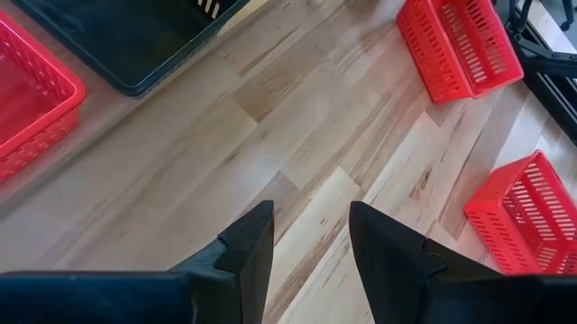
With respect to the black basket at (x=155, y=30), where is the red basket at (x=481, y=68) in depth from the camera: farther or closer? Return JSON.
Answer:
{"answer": "farther"}
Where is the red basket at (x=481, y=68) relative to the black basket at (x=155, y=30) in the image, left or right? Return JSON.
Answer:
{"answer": "right"}
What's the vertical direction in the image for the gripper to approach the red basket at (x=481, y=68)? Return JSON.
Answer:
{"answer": "up"}
